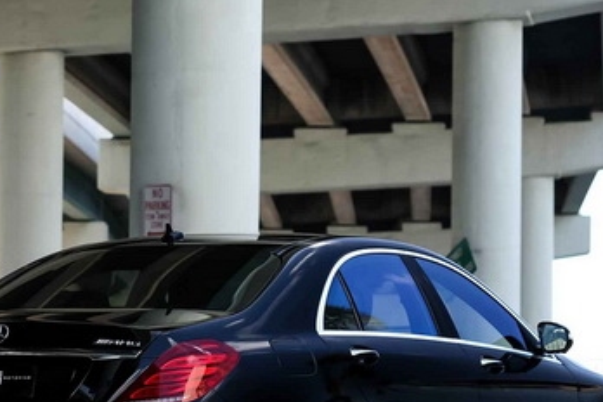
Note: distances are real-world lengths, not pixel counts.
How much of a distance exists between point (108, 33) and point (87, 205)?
1065 inches

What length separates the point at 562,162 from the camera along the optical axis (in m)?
42.6

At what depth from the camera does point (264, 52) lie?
34.9 meters

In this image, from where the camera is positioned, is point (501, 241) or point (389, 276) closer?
point (389, 276)

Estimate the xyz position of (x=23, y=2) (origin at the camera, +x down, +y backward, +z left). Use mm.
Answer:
(-2645, -29593, 3707)

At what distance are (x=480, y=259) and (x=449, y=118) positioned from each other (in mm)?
14768

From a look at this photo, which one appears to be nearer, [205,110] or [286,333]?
[286,333]

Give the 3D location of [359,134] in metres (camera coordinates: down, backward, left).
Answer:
(-1.31, -43.70, -1.14)

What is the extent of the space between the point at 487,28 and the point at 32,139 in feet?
21.7

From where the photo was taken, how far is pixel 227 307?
8.33 meters

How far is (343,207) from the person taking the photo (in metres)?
57.3

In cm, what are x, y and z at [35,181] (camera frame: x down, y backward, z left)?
(-28, -3054, 367)

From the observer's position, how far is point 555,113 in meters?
42.7

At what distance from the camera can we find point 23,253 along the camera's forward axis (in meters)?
30.0

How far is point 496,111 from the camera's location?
29287 millimetres

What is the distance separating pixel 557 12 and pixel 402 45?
27.5 feet

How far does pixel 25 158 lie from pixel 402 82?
10.1 meters

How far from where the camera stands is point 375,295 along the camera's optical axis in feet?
29.8

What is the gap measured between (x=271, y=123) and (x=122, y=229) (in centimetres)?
1917

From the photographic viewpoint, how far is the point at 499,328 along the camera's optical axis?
9923mm

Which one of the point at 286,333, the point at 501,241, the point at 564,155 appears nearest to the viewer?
the point at 286,333

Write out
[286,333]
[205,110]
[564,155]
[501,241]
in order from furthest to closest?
1. [564,155]
2. [501,241]
3. [205,110]
4. [286,333]

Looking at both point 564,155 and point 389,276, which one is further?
point 564,155
